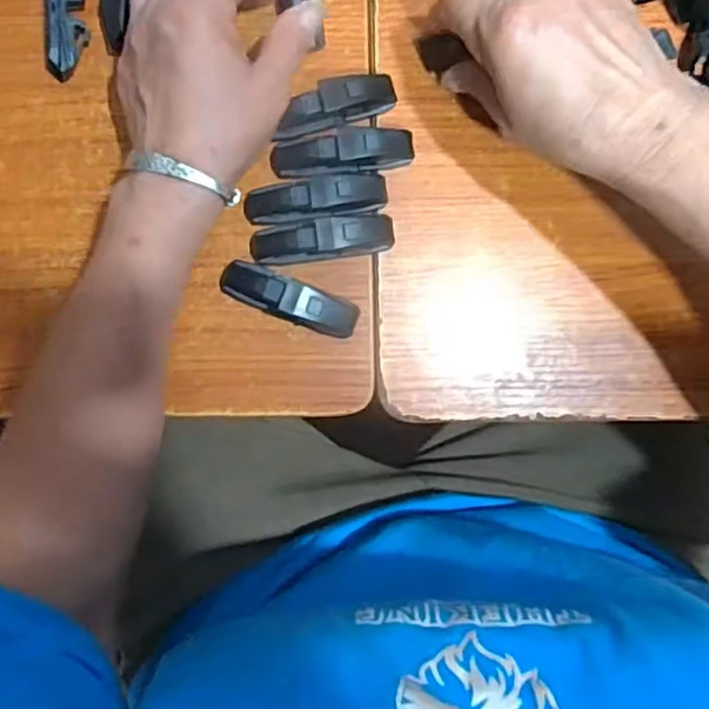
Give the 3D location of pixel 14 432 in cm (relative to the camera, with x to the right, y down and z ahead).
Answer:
(-16.1, 3.5, 31.4)

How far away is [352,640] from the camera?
28.5cm

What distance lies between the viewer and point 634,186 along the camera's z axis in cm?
31.2

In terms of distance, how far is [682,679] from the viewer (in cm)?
25.6

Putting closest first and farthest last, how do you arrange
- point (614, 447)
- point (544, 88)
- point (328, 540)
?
point (544, 88)
point (328, 540)
point (614, 447)

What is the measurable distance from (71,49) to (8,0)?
55 mm

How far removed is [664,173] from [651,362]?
127 mm

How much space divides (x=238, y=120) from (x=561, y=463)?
1.094ft

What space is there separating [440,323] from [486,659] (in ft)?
0.570

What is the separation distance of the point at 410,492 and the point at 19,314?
0.881ft

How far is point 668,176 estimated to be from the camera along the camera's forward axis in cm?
30.4

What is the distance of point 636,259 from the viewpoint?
39.7 centimetres

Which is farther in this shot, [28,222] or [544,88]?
[28,222]

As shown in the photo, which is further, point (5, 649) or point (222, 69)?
point (222, 69)

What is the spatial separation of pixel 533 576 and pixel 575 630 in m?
0.051

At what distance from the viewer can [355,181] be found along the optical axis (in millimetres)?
363

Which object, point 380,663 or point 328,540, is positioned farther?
point 328,540

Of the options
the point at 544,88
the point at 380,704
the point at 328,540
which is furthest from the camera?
the point at 328,540

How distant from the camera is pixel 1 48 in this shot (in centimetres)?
36.5

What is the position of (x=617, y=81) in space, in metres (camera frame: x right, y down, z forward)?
(0.112, -0.120, 0.302)

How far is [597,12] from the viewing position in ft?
1.007

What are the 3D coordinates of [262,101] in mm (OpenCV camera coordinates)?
(-45, -123, 321)

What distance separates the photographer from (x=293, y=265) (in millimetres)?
374
